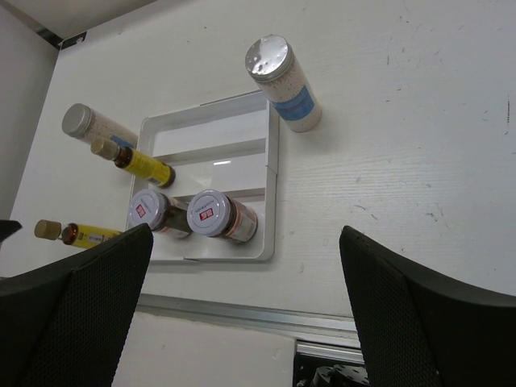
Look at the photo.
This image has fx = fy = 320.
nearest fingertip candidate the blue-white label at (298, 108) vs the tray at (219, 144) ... the blue-white label
